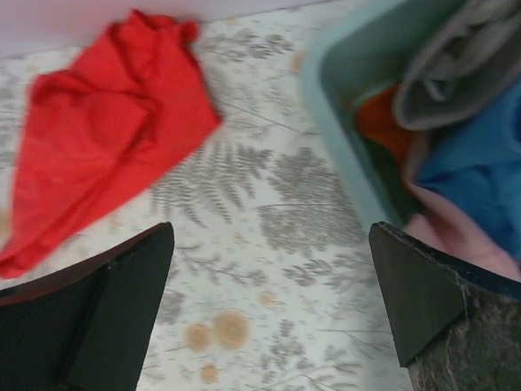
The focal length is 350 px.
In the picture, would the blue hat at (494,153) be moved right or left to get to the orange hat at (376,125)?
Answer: left
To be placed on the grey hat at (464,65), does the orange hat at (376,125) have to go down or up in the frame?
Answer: up
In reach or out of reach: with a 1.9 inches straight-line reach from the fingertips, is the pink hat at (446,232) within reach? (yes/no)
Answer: no
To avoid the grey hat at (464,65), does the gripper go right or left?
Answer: left
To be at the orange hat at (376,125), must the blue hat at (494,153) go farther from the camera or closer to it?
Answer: farther
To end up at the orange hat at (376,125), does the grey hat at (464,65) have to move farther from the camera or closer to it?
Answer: farther
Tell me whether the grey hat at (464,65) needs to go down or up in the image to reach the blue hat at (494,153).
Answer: down
